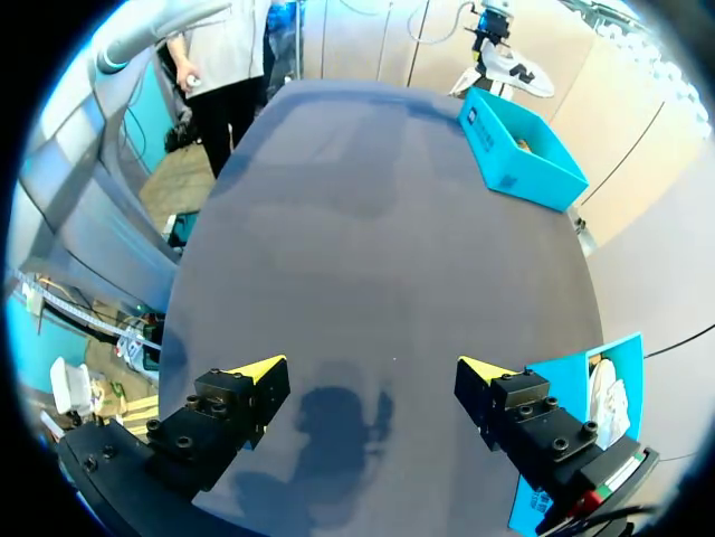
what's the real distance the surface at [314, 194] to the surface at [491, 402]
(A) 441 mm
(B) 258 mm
A
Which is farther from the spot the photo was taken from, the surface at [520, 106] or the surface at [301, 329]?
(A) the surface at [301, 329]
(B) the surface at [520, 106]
B
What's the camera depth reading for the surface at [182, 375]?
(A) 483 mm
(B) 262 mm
B
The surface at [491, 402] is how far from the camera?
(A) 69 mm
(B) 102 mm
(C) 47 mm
A
